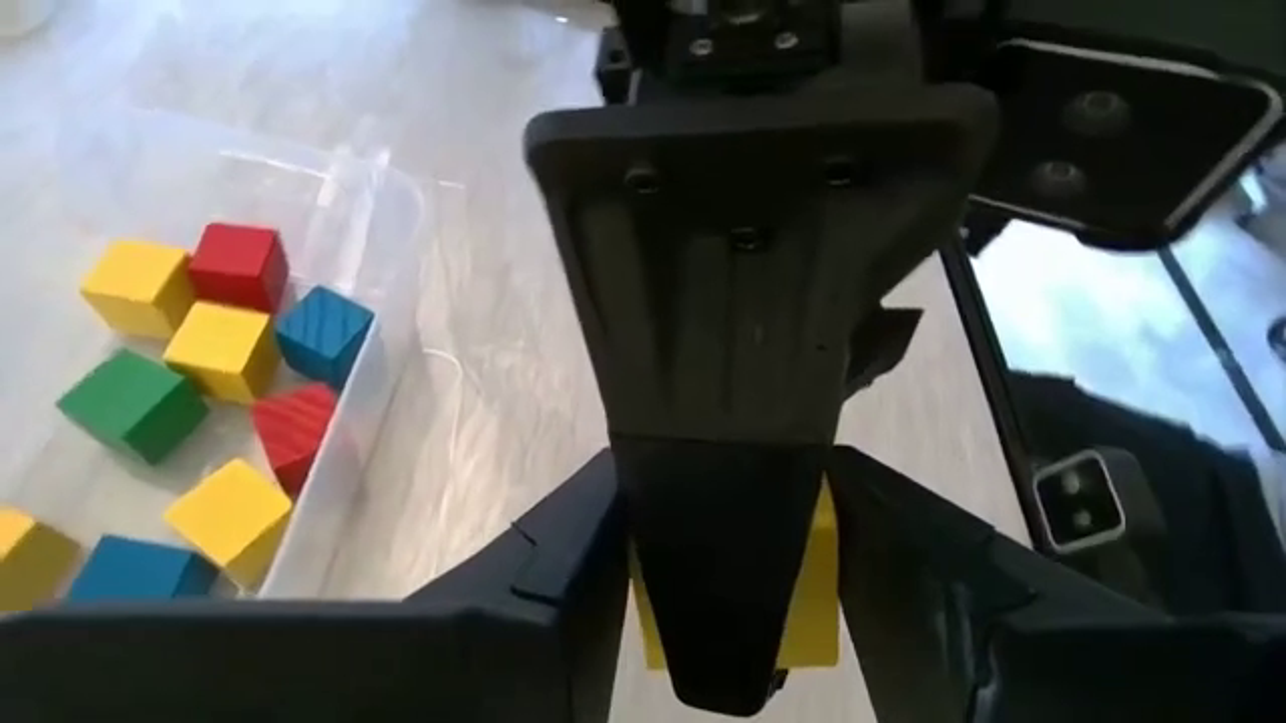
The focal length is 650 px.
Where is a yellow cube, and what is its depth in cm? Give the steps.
Pixel: (135, 288)
Edge pixels: (127, 334), (148, 244)
Size in the image = sqrt((148 - 127)^2 + (334 - 244)^2) = 92 px
Actual size: about 4.0 cm
Depth = focal length * actual size / size in the image = 650 * 4.0 / 92 = 28.3 cm
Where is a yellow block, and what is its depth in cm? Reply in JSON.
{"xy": [230, 515], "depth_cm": 22.8}
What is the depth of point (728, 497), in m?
0.081
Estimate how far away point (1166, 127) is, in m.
0.106
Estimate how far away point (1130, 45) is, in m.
0.101
